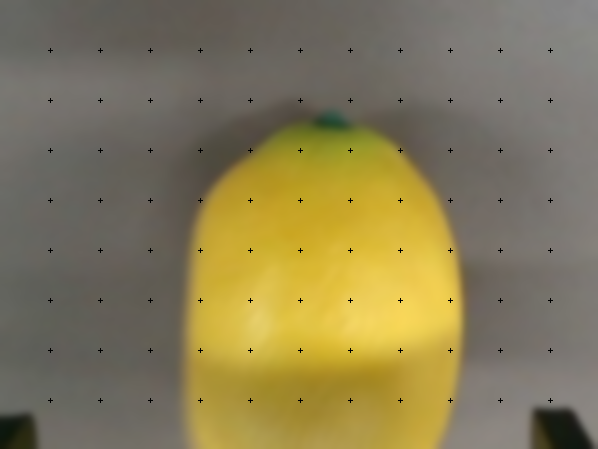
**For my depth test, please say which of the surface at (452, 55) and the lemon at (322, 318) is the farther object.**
The surface at (452, 55).

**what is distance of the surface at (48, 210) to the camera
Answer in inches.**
8.6 in.

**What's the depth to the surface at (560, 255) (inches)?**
8.4 in.

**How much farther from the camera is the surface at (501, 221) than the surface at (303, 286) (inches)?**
2.1 in.

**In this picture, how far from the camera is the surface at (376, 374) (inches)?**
6.3 in.

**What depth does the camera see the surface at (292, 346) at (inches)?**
6.2 in.

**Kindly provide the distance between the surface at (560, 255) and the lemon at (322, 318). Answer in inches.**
3.3 in.

